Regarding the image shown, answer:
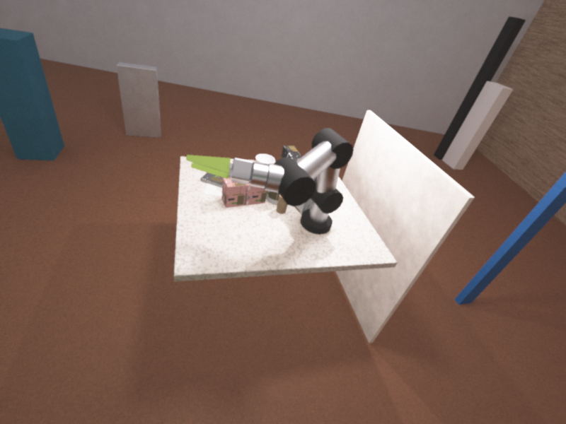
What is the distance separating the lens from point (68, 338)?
127.2 cm

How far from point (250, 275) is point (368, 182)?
0.844 metres

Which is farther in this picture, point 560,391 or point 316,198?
point 560,391

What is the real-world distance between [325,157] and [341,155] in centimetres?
8.4

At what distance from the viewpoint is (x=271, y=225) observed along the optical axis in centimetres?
116.5

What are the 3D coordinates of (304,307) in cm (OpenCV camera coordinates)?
(11.7, 51.5, 161.7)

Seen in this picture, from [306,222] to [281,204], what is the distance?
130mm

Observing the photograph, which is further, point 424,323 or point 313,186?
point 424,323

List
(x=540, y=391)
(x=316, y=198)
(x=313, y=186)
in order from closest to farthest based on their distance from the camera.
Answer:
(x=313, y=186) < (x=316, y=198) < (x=540, y=391)

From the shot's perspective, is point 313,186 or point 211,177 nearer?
point 313,186

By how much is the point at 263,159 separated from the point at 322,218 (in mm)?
556

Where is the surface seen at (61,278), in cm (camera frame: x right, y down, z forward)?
(-110.1, 32.9, 148.7)

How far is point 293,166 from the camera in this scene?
815mm

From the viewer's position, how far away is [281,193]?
31.63 inches

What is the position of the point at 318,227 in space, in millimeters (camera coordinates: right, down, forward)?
(138, 59, 1153)

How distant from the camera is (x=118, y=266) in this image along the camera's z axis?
5.249 feet

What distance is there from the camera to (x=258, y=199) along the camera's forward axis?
124.0cm

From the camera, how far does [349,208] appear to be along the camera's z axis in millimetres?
1362

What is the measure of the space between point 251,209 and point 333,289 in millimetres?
824

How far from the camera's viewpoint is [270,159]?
154.4 centimetres

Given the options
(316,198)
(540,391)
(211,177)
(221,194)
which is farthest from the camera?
(540,391)

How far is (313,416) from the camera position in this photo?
1210 mm

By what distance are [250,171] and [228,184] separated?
38.9 cm
